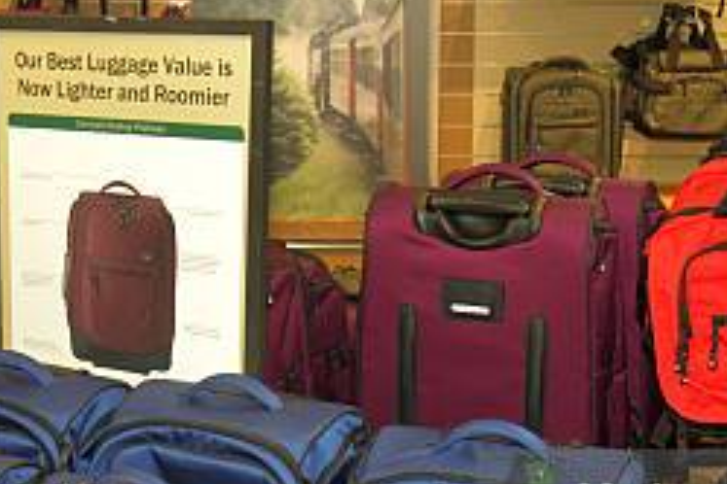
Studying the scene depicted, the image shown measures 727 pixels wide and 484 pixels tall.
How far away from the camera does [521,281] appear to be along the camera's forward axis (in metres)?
3.08

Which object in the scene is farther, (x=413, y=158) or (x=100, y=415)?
(x=413, y=158)

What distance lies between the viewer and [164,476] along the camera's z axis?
258 cm

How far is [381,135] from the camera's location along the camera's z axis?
6.07 metres

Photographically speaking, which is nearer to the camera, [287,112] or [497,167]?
[497,167]

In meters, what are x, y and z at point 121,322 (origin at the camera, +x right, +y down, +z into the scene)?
(-0.51, 0.17, 3.24)

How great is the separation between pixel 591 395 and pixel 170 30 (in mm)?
1115

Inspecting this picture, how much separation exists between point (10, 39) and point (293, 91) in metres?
2.79

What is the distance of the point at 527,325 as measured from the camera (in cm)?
308

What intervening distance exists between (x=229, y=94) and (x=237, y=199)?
21 cm

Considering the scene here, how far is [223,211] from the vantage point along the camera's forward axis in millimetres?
3098

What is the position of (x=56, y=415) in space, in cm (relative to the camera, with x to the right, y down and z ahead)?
(-54, 31, 270)

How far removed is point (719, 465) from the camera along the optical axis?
304 centimetres

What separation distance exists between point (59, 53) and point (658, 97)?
115 inches

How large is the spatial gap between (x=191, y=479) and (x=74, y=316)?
2.76 ft

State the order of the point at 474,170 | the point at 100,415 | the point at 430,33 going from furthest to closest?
the point at 430,33 > the point at 474,170 > the point at 100,415

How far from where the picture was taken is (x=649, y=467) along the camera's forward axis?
2662 millimetres

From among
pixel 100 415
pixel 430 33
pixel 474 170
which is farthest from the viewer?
pixel 430 33

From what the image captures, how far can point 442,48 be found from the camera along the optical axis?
6.04m

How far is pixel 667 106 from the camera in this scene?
5621 millimetres

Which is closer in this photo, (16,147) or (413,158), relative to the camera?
(16,147)

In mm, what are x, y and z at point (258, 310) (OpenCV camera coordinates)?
(-211, 138, 3084)

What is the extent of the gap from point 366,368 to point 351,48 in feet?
9.74
